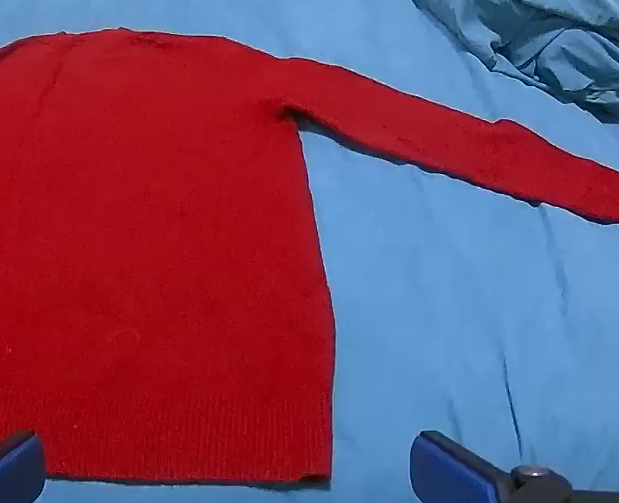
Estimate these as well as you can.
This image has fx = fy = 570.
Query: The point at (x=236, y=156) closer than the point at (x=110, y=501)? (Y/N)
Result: N
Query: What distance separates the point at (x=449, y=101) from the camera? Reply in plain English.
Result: The camera is separated from the point at (x=449, y=101) by 695 millimeters.
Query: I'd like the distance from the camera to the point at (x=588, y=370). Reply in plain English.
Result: Measured from the camera, the point at (x=588, y=370) is 408 millimeters away.
